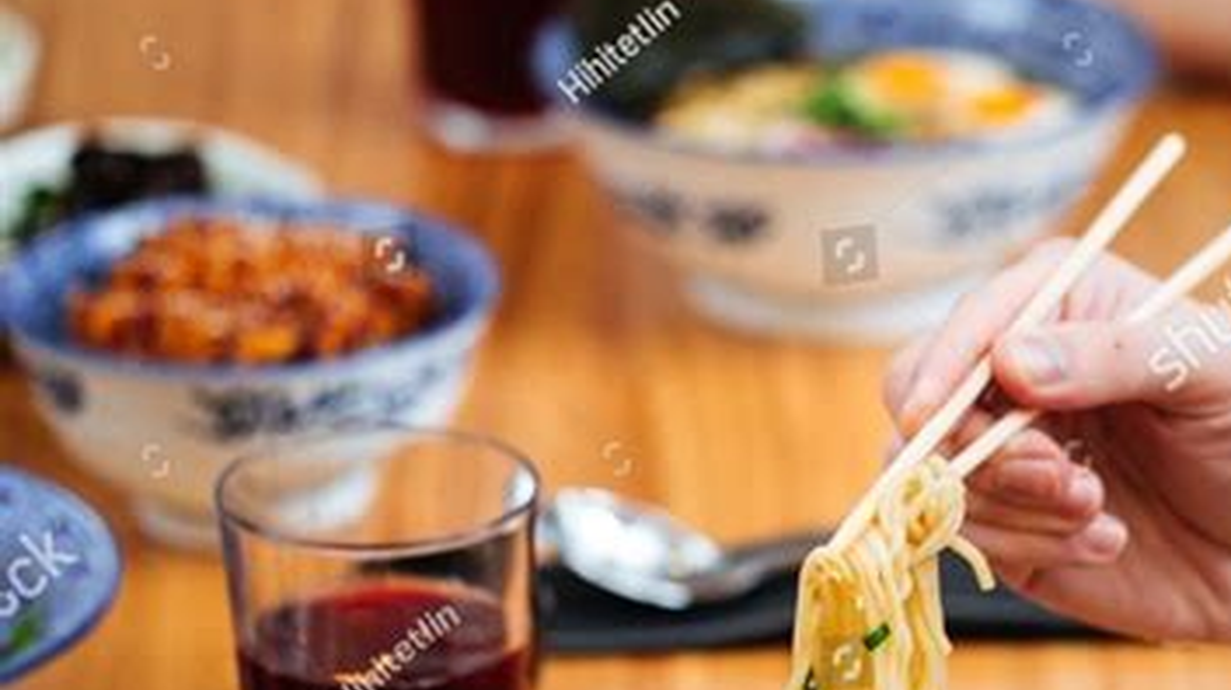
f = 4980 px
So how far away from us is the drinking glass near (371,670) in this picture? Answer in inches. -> 50.2 inches
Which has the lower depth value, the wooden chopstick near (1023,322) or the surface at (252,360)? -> The wooden chopstick near (1023,322)
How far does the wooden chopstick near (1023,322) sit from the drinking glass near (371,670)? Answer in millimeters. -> 190 millimeters
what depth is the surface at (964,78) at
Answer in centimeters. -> 177.8 centimeters
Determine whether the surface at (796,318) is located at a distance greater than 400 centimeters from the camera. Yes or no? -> No
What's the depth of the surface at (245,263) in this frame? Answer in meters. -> 1.541 meters
